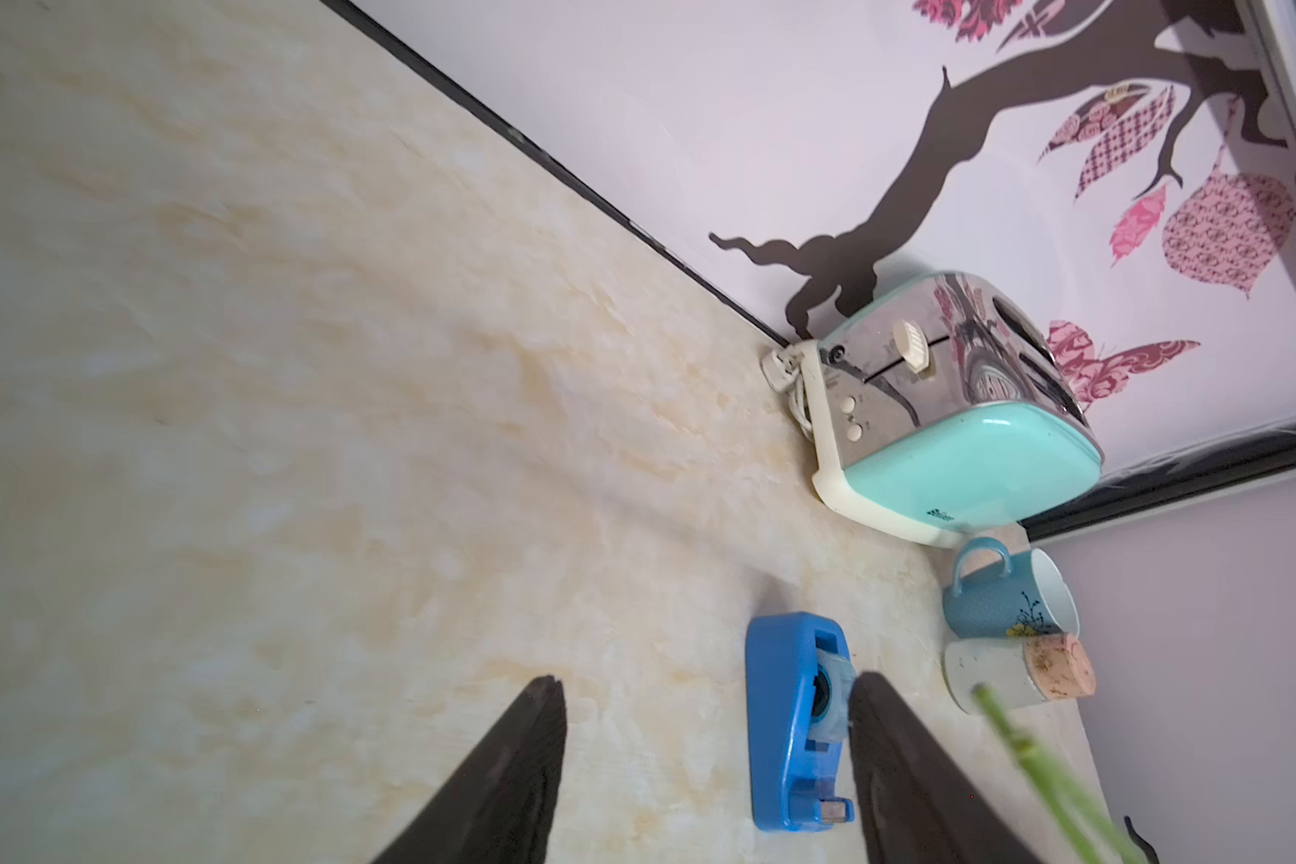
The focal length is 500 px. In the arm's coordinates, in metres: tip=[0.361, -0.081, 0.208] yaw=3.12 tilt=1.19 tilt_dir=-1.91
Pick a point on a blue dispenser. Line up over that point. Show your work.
Blue dispenser: pixel (793, 694)
Spot straight below the gripper: (435, 756)
Error right in the picture ≈ 0.192 m
Error up in the picture ≈ 0.036 m
Picture right, in the arm's axes = (cos(yaw), sin(yaw)) = (cos(3.12), sin(3.12)) = (-1.000, 0.022)
Picture up, in the arm's axes = (-sin(yaw), cos(yaw)) = (-0.022, -1.000)
Move = error right × picture right + error up × picture up = 0.192 × (-1.000, 0.022) + 0.036 × (-0.022, -1.000) = (-0.193, -0.032) m
Goal = tip + move = (0.361, -0.081) + (-0.193, -0.032) = (0.168, -0.113) m
Distance to move = √((-0.193)² + (-0.032)²) = 0.196 m
Lined up to begin with (within 0.02 m)? 0.196 ≥ 0.02, so no
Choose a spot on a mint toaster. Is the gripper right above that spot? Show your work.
Mint toaster: pixel (936, 408)
Spot straight below the gripper: (435, 756)
Error right in the picture ≈ 0.278 m
Error up in the picture ≈ 0.226 m
Picture right, in the arm's axes = (cos(yaw), sin(yaw)) = (cos(3.12), sin(3.12)) = (-1.000, 0.022)
Picture up, in the arm's axes = (-sin(yaw), cos(yaw)) = (-0.022, -1.000)
Move = error right × picture right + error up × picture up = 0.278 × (-1.000, 0.022) + 0.226 × (-0.022, -1.000) = (-0.283, -0.220) m
Goal = tip + move = (0.361, -0.081) + (-0.283, -0.220) = (0.078, -0.301) m
Distance to move = √((-0.283)² + (-0.220)²) = 0.358 m
Lined up (within 0.02 m)? 0.358 ≥ 0.02, so no
